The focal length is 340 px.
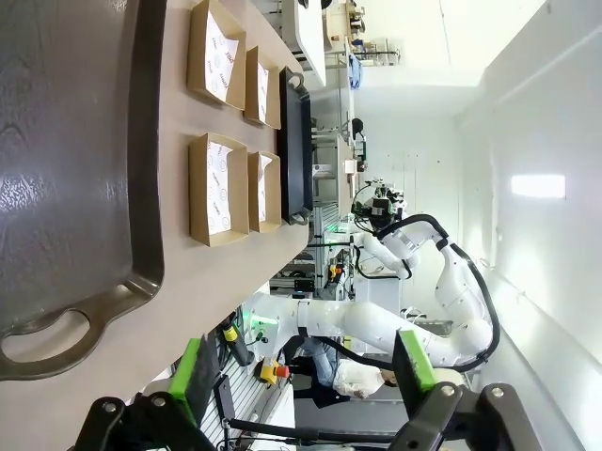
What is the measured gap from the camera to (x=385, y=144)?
4.771 m

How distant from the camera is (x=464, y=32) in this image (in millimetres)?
3794

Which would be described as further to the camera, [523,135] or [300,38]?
[523,135]

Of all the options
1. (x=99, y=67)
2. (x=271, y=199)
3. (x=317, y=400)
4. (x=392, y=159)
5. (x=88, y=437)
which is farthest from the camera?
(x=392, y=159)

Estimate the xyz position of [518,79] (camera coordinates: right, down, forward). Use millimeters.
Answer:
(2226, -1542, 2735)

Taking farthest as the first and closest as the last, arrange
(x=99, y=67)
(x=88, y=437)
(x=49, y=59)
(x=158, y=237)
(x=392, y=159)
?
1. (x=392, y=159)
2. (x=158, y=237)
3. (x=99, y=67)
4. (x=49, y=59)
5. (x=88, y=437)

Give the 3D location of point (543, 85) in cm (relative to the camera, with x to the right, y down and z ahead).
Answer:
(218.2, -129.9, 231.3)

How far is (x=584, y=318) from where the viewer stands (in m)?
1.784

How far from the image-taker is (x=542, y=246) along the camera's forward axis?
2520 millimetres

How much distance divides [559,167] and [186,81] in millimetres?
2955

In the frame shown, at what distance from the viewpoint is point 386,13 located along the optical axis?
4.145m

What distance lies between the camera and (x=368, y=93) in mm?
4327

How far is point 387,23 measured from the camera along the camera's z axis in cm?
416.8

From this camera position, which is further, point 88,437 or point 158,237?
point 158,237

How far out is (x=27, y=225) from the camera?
185mm

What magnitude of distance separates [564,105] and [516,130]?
0.926 m

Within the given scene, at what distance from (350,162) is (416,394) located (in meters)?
2.821

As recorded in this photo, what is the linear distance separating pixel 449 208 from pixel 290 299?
13.949 feet

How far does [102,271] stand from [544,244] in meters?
3.234

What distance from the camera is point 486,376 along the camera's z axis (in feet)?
11.264

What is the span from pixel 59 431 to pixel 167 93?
14.35 inches

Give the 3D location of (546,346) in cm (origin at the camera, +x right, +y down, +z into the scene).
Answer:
(211.2, 99.8, 225.9)

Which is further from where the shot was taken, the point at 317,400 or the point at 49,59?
the point at 317,400
